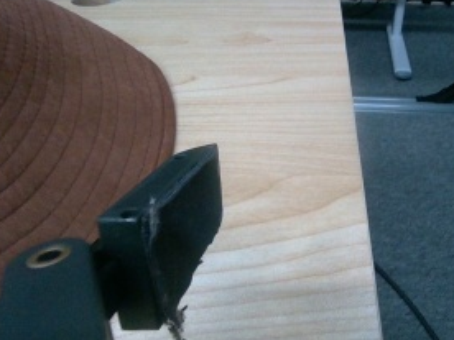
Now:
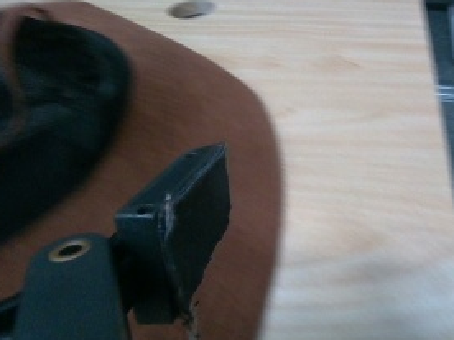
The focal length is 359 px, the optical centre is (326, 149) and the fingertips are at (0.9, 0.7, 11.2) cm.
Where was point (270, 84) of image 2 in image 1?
[174, 57]
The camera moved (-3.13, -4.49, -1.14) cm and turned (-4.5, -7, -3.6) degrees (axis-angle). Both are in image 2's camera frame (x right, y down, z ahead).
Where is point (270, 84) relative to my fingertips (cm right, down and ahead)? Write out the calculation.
Match in image 1: (174, 57)
Lens distortion: small
Without the rotation = (174, 57) rotated by (4.5, 7, 3.6) degrees = (227, 23)
Disparity in y = 23 - 84 = -61 px
Pixels from centre = 23 - 149 = -126 px
Depth = (focal length * move down - pixels from centre * move ahead) / disparity = (359 * (-4.49) - (-126) * (-1.14)) / (-61) = (-1611.91 - 143.64) / (-61) = -1755.55 / (-61) = 28.8 cm
Right of the camera = (x - centre x) * depth / focal length = (270 - 326) * 28.8 / 359 = -4.5 cm
Down from the camera = (y - centre y) * depth / focal length = (84 - 149) * 28.8 / 359 = -5.2 cm
Offset = (right, down, depth) - fingertips = (-4.5, -5.2, 28.8) - (0.9, 0.7, 11.2) = (-5.4, -5.9, 17.6) cm
Is that point where the fingertips would close? no
